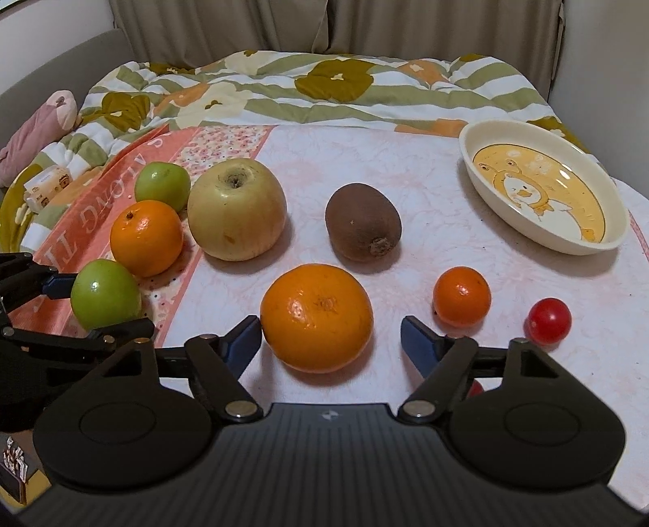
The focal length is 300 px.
Operator: Camera distance of the surface at column 194, row 130?
Robot: 360 mm.
Operator: I want to know how far the surface at column 295, row 153 is from the camera.
Robot: 300 mm.
Operator: Tell me how far it is between the cream dish @ column 545, row 184 and the surface at column 268, row 304.
Robot: 294 mm.
Operator: Camera-to-surface at column 268, row 304 range?
Robot: 151 mm.
Operator: Compute the depth of the cream dish @ column 545, row 184 in camera coordinates.
Robot: 253 mm.
Operator: How far from the camera would you say the surface at column 382, row 132 is?
Robot: 323 mm.
